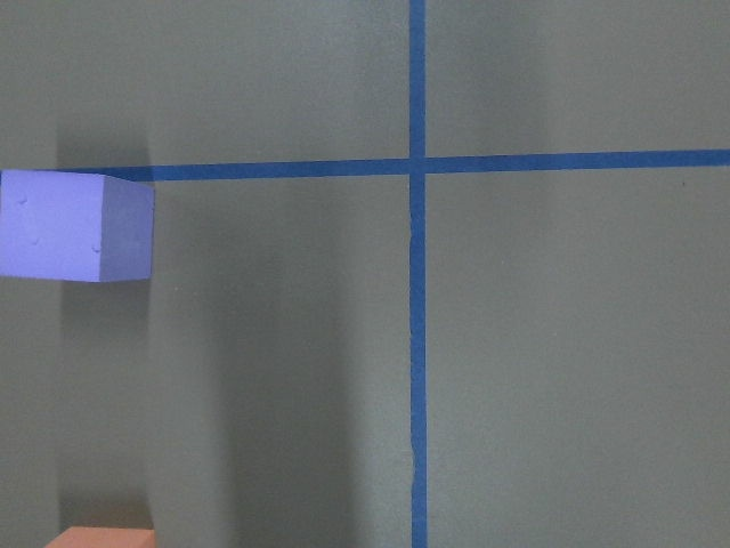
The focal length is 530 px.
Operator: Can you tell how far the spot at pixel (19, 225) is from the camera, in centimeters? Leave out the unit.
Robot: 29.5
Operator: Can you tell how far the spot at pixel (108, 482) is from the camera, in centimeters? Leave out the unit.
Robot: 35.7
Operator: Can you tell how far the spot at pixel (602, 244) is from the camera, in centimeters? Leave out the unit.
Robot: 33.1
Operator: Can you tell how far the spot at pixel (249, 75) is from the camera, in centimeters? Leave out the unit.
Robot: 34.4
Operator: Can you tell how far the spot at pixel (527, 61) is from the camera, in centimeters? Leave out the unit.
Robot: 33.1
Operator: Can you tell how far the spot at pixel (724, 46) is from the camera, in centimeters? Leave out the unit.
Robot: 32.3
